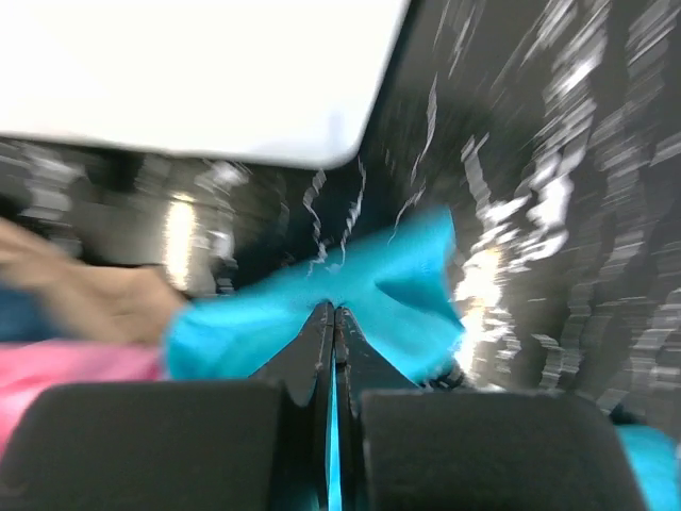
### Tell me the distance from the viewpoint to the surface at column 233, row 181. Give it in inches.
9.0 inches.

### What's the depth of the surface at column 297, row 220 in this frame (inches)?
9.4 inches.

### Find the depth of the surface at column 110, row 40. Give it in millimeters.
141 millimeters.

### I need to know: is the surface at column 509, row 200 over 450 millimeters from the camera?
No.

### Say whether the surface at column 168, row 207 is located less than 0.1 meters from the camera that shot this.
No.

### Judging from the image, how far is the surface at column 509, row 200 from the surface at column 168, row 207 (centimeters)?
19.9 centimeters.

